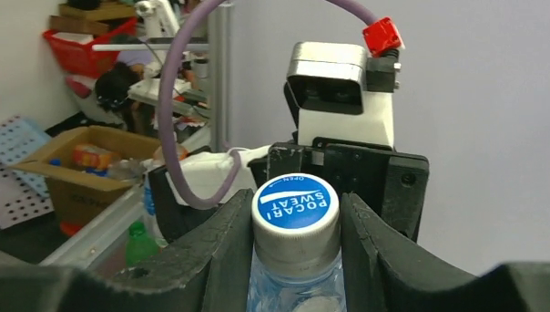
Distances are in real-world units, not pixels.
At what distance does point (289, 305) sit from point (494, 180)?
576 mm

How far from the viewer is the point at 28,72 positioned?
2.30m

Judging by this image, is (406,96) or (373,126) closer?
(373,126)

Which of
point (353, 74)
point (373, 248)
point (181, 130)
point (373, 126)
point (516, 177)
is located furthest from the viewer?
point (181, 130)

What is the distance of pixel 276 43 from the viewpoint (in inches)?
25.46

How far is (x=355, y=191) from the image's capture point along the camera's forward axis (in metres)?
0.23

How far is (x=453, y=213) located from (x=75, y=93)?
251.6 centimetres

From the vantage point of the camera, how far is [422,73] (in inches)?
22.33

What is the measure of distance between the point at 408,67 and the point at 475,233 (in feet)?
1.04

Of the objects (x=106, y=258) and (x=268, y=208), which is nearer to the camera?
(x=268, y=208)

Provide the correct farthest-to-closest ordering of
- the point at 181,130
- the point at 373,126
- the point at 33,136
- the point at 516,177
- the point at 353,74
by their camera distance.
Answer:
the point at 33,136 > the point at 181,130 > the point at 516,177 > the point at 373,126 > the point at 353,74

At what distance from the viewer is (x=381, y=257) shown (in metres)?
0.09

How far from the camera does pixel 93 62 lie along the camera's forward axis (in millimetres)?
2327

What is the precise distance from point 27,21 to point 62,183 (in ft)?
4.58

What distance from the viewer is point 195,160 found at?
1.638 ft

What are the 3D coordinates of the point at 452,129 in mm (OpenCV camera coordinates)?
(273, -41, 589)

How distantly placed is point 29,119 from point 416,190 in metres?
2.63

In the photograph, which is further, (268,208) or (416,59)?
(416,59)

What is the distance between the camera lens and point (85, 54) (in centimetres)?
229.9

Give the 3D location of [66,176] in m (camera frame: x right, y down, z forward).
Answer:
(-0.647, 0.063, 1.274)

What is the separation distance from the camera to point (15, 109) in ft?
7.49

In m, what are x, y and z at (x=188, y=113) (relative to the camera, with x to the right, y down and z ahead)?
(-0.300, -0.149, 1.417)

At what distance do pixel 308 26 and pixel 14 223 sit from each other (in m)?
1.82
